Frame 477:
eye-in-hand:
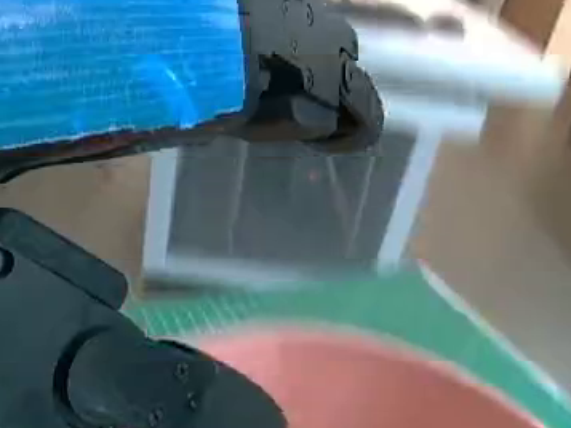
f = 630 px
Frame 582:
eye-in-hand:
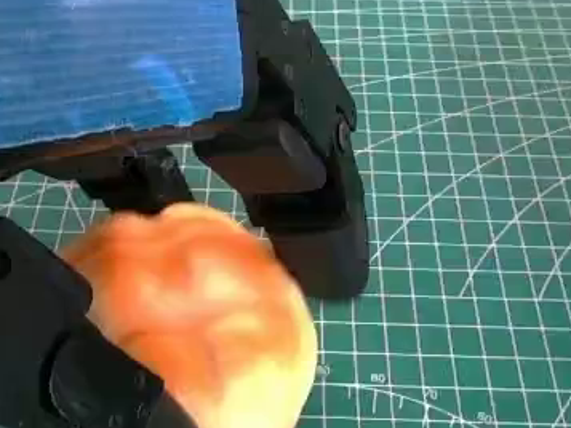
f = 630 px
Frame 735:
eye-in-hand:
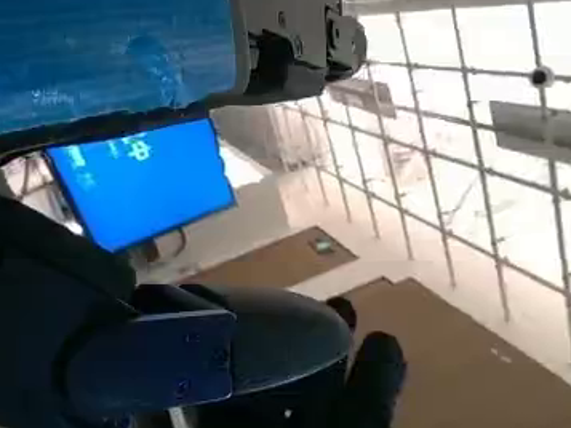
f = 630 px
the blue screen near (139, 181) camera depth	4.3 ft
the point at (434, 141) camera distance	13.1 ft
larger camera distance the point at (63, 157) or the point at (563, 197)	the point at (563, 197)
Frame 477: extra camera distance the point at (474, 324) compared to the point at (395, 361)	0.6 ft
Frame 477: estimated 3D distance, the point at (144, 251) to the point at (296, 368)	3.9 ft
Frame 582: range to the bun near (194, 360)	0.4 ft
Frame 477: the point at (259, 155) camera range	4.3 ft
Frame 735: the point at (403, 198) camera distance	14.6 ft
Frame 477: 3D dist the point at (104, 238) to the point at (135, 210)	0.5 ft
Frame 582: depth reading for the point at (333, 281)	0.5 ft
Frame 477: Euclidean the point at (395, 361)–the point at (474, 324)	0.7 ft
